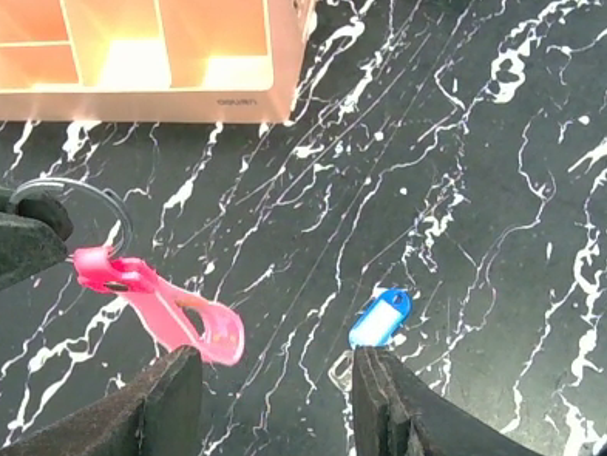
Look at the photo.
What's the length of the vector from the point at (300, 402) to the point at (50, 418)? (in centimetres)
About 18.6 centimetres.
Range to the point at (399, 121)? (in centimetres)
About 44.4 centimetres.
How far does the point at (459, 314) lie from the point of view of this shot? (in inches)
About 14.7 inches.
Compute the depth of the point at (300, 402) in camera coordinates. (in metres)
About 0.377 metres.
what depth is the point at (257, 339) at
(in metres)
About 0.403 metres.
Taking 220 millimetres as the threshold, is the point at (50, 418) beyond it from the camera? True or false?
True.
